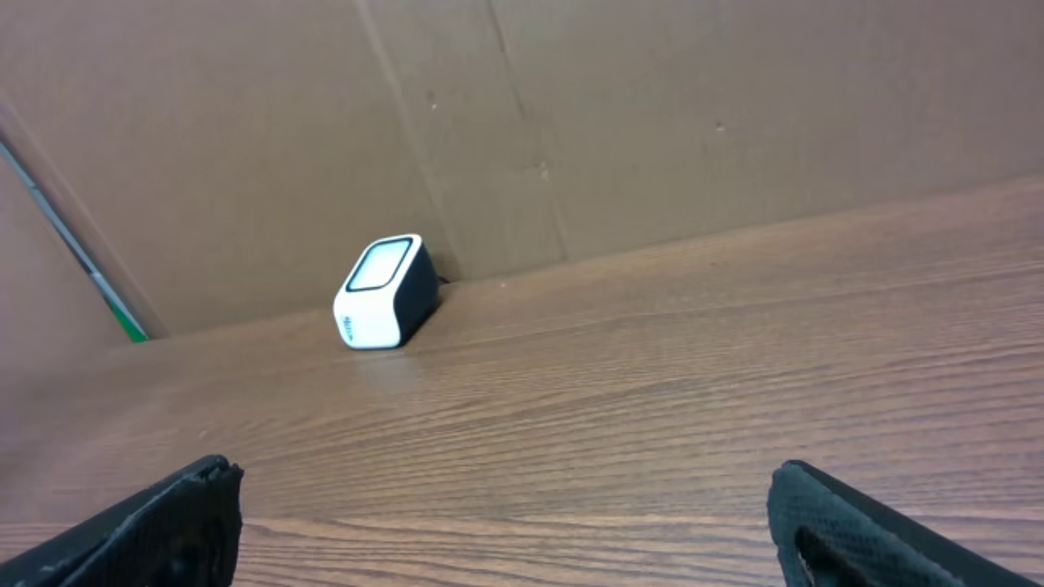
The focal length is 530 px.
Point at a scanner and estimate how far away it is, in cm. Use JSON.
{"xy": [384, 294], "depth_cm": 57.5}
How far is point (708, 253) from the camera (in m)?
0.556
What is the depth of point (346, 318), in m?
0.597
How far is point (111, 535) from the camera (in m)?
0.066
